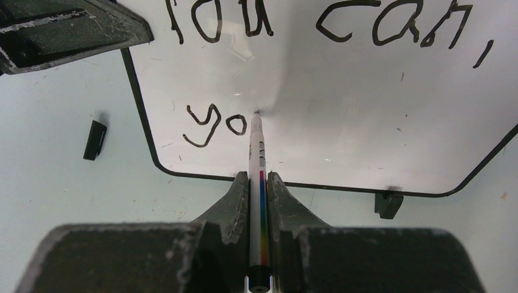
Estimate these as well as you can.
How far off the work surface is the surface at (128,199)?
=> 0.0 centimeters.
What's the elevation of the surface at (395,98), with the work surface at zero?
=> 9.8 centimeters.
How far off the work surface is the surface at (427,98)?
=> 10.0 centimeters.
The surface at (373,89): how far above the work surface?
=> 10.1 centimeters.
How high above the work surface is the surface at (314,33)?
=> 12.7 centimeters.
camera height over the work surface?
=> 27.9 centimeters.
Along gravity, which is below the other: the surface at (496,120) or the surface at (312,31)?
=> The surface at (496,120).
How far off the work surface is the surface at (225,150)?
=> 4.7 centimeters.
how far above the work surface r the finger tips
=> 12.9 centimeters.
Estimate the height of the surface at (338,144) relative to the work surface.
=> 6.1 centimeters.
